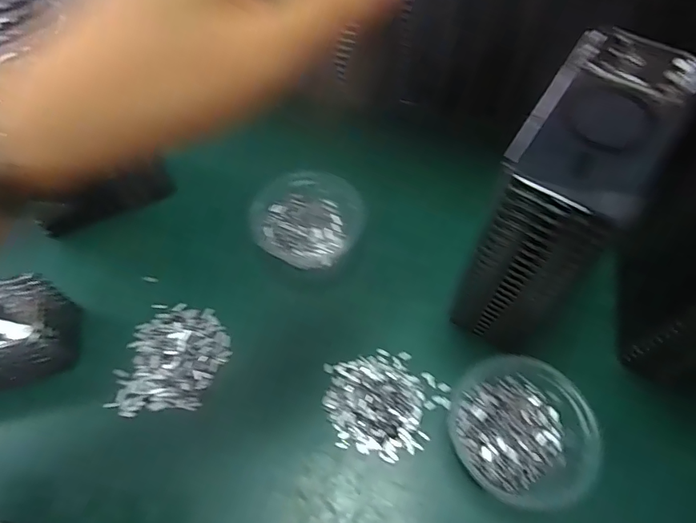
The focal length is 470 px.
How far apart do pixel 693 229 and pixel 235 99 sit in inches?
14.37

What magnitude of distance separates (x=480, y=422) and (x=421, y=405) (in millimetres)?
54

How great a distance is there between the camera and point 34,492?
1.303 ft

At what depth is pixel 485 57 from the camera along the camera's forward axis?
0.534m

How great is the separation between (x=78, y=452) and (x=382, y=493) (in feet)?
0.880

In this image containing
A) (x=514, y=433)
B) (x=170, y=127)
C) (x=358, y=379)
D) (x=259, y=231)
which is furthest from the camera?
(x=259, y=231)

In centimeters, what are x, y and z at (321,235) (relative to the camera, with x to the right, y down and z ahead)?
(-2.9, -2.8, 51.3)

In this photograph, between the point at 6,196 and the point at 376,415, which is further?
the point at 376,415

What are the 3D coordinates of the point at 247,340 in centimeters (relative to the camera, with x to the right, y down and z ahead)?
(-9.8, 7.7, 46.2)

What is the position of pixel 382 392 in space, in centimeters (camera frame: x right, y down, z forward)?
(3.1, 11.8, 42.7)

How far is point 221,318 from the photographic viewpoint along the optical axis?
0.477 metres

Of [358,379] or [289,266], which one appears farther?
[289,266]

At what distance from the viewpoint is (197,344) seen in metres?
0.454

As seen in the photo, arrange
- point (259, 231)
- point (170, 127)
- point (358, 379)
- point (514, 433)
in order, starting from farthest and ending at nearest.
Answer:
1. point (259, 231)
2. point (358, 379)
3. point (514, 433)
4. point (170, 127)

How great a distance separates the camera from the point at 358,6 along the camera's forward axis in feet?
0.536

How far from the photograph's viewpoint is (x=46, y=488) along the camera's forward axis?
0.399 metres

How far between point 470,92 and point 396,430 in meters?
0.383

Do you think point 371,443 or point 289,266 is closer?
point 371,443

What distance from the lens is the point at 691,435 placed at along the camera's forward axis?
0.457m

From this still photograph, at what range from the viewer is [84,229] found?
0.513 m

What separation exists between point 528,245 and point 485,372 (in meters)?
0.146

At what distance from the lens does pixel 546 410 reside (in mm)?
403

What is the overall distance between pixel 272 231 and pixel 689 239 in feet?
1.205
